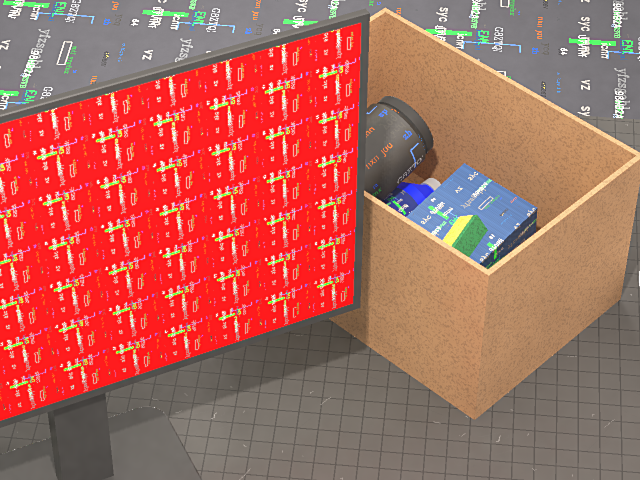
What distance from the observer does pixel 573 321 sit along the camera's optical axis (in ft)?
6.978

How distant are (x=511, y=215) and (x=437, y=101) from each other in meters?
0.206

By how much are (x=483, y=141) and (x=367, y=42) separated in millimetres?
513

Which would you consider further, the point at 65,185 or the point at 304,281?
the point at 304,281

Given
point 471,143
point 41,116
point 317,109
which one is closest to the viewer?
point 41,116

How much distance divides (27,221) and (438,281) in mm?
483

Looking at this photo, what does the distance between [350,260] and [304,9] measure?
6.389 feet

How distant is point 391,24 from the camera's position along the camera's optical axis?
2.233m

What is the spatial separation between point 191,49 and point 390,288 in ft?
5.713

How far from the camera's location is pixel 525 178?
2200 millimetres

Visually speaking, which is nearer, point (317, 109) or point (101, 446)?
point (317, 109)

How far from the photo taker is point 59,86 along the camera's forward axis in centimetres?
361.7

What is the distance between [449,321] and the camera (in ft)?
6.558

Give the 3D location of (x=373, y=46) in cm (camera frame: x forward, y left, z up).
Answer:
(224.7, -6.3, 23.0)

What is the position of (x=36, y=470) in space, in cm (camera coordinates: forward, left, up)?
(199.1, 29.8, -24.2)

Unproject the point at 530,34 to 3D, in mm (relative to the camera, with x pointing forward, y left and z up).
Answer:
(3748, -417, 407)

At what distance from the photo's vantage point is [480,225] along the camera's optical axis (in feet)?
6.856

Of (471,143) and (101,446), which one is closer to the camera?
(101,446)

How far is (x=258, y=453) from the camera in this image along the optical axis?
79.64 inches

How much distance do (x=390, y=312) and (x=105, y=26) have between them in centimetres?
182.8

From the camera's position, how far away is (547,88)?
3.625m

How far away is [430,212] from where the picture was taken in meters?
2.117

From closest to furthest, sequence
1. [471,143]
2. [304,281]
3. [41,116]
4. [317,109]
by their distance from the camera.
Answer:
[41,116]
[317,109]
[304,281]
[471,143]
